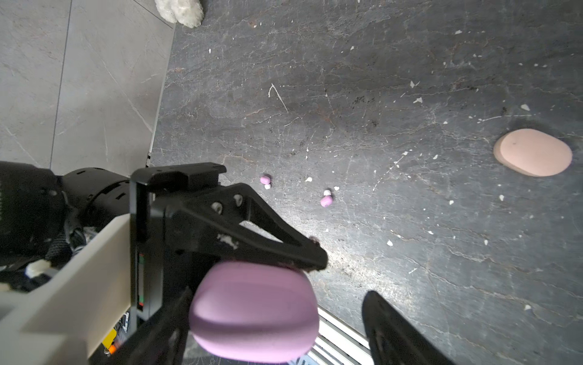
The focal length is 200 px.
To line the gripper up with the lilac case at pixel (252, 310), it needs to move 1.3 cm to the left.
